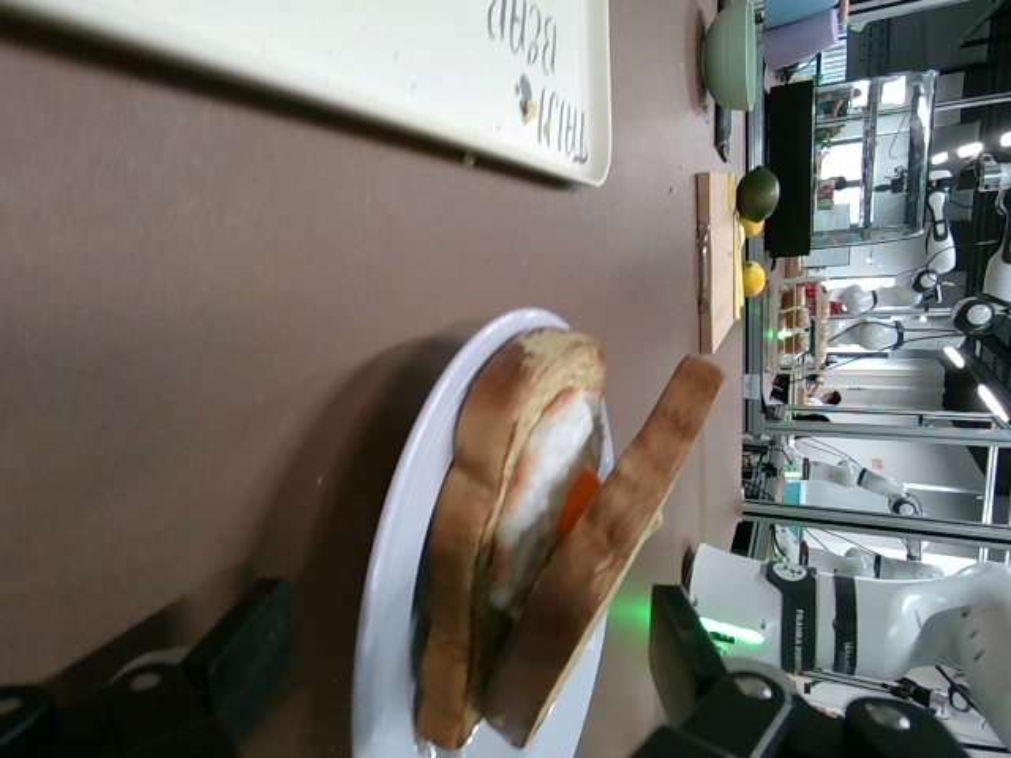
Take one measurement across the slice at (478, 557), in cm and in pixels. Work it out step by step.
True span ≈ 14.5 cm
Endpoints: (418, 708), (569, 331)
Span in pixels = √((569 - 418)² + (708 - 331)²) = 406 px
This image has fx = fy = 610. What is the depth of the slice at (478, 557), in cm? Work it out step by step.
Depth = focal length · true span / span in pixels = 610 · 14.5 / 406 = 21.8 cm
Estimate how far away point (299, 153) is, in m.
0.173
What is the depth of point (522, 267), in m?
0.309
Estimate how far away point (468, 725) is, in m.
0.214
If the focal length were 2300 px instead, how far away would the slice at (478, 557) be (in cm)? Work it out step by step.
Depth = focal length · true span / span in pixels = 2300 · 14.5 / 406 = 82.1 cm
